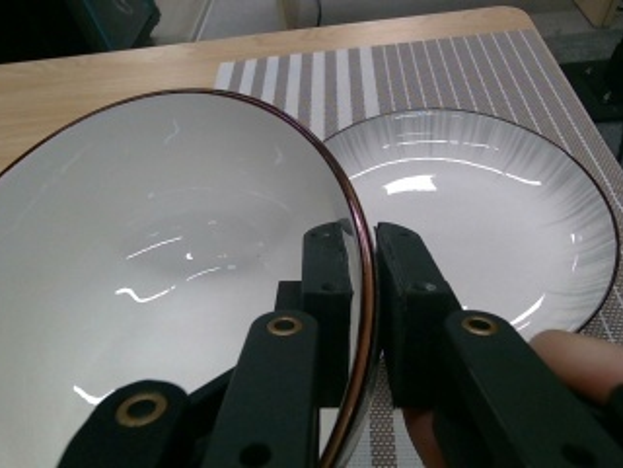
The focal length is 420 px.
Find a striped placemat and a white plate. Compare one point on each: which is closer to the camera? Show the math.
Striped placemat: pixel (489, 73), depth ≈ 36.2 cm
White plate: pixel (458, 176), depth ≈ 27.9 cm
Comparison: 27.9 < 36.2
Closer: white plate
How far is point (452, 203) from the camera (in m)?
0.269
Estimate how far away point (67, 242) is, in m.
0.166
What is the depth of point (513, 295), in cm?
22.6
